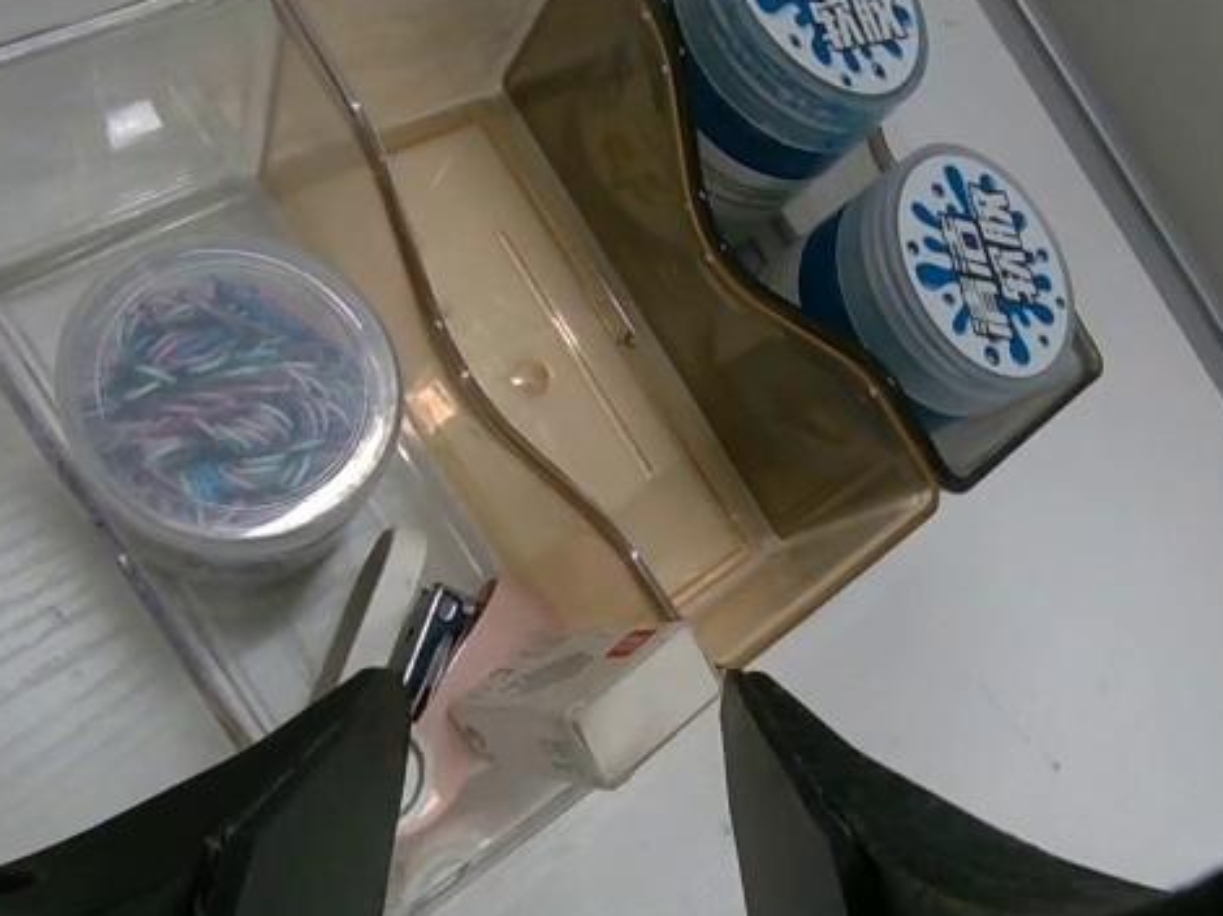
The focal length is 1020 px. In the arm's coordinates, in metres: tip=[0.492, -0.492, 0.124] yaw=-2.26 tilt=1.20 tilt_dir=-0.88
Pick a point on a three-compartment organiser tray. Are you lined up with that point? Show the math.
Three-compartment organiser tray: pixel (641, 441)
Spot straight below the gripper: (428, 739)
Offset right in the image ≈ 0.062 m
Offset up in the image ≈ 0.085 m
Image right, in the arm's axes = (cos(yaw), sin(yaw)) = (cos(-2.26), sin(-2.26)) = (-0.636, -0.772)
Image up, in the arm's axes = (-sin(yaw), cos(yaw)) = (0.772, -0.636)
Move = offset right × image right + offset up × image up = 0.062 × (-0.636, -0.772) + 0.085 × (0.772, -0.636) = (0.026, -0.102) m
New position = tip + move = (0.492, -0.492) + (0.026, -0.102) = (0.518, -0.594) m
Distance to move = √(0.026² + (-0.102)²) = 0.105 m
Lined up (within 0.02 m)? 0.105 ≥ 0.02, so no
